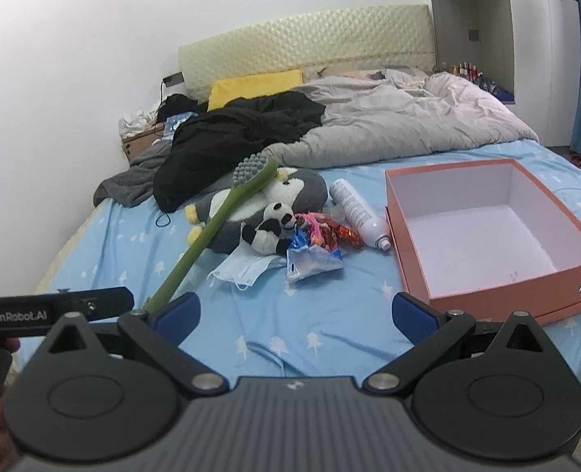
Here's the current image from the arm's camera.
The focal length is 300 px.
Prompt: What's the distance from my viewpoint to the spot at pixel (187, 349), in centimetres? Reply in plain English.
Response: The distance between the lens and the spot at pixel (187, 349) is 46.2 centimetres.

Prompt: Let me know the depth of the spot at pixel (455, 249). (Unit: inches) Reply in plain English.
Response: Relative to the camera, the spot at pixel (455, 249) sits at a depth of 20.1 inches.

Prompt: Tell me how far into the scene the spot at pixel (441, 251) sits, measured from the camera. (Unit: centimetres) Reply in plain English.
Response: Looking through the camera, the spot at pixel (441, 251) is about 51.7 centimetres away.

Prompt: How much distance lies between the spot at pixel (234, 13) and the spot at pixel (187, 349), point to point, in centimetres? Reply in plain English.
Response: Going straight from the spot at pixel (234, 13) to the spot at pixel (187, 349) covers 216.2 centimetres.

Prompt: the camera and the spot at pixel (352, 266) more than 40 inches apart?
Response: no

